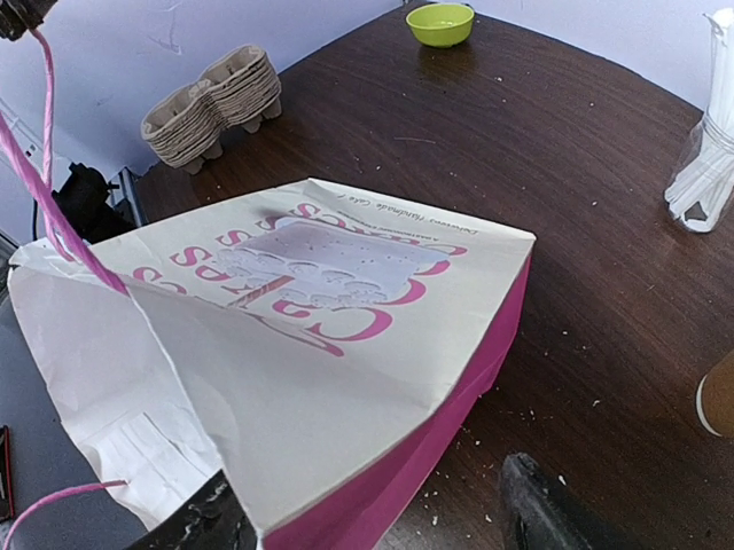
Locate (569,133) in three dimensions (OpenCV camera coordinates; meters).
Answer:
(0.241, -0.170, 0.414)

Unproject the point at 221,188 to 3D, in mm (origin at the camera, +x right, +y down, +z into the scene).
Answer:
(-214, -119, 515)

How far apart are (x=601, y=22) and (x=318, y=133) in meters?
0.484

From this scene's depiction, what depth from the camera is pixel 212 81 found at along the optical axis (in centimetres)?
49.5

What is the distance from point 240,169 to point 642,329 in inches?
20.94

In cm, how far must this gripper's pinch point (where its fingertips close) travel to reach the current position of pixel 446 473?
21.7

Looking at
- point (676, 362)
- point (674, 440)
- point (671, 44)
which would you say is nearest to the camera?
point (674, 440)

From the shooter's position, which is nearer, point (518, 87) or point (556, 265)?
point (556, 265)

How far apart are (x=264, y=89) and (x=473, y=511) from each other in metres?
0.560

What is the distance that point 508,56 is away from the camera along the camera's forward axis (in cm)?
52.0

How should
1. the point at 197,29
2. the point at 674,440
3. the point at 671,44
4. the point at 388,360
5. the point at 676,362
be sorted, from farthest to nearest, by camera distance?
1. the point at 197,29
2. the point at 671,44
3. the point at 676,362
4. the point at 674,440
5. the point at 388,360

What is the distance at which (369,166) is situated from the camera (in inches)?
18.09

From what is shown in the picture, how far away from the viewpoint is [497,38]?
0.557 m

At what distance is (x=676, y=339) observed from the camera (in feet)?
0.886

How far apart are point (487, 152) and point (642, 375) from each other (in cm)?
29.3

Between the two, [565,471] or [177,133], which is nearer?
[565,471]

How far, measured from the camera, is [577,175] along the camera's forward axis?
0.381 m

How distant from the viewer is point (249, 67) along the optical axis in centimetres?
46.4

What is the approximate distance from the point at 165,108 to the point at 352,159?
316 mm

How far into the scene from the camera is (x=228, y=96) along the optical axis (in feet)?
1.571

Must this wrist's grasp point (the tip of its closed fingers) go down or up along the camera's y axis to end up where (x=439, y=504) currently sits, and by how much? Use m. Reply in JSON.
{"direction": "down", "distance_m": 0.126}

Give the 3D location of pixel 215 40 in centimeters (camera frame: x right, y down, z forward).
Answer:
(-29.2, -42.9, 59.1)

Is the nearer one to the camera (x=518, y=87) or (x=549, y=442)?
(x=549, y=442)

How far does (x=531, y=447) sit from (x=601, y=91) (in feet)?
1.548

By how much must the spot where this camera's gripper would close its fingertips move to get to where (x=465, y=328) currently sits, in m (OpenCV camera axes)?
(0.033, -0.034, 0.050)

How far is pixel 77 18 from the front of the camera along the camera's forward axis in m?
0.409

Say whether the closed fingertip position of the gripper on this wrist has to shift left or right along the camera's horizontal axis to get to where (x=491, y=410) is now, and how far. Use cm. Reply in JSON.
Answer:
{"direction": "right", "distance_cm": 9.4}
